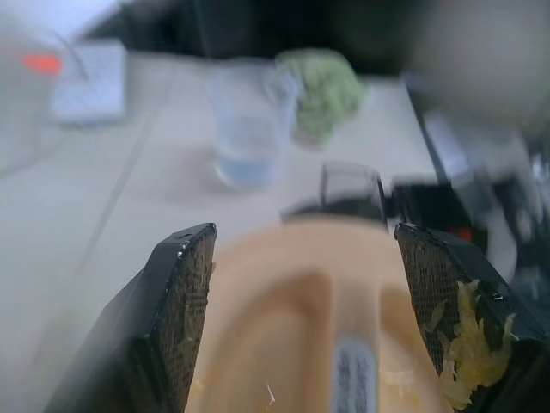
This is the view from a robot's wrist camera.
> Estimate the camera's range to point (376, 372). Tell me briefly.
Point (376, 372) sits 10.3 cm from the camera.
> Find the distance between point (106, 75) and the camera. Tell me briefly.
The camera sees point (106, 75) at a depth of 48.4 cm.
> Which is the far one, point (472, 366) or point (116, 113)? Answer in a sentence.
Of point (472, 366) and point (116, 113), the more remote from the camera is point (116, 113).
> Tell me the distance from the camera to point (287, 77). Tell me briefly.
Point (287, 77) is at a depth of 49.8 cm.
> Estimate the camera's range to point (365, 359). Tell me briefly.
By my estimate, point (365, 359) is 10.4 cm from the camera.
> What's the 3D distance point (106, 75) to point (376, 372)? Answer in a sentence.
The actual distance between point (106, 75) and point (376, 372) is close to 52.5 cm.
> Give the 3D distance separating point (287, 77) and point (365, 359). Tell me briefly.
Point (287, 77) and point (365, 359) sit about 46.1 cm from each other.
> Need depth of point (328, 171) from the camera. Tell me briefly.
From the lens, point (328, 171) is about 43.4 cm away.
